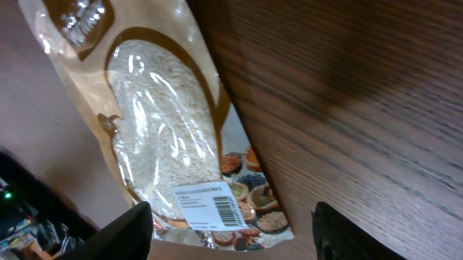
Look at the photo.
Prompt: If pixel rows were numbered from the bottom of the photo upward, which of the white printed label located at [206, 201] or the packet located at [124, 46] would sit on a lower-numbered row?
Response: the white printed label

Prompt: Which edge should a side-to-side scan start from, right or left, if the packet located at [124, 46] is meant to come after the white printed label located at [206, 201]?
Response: right

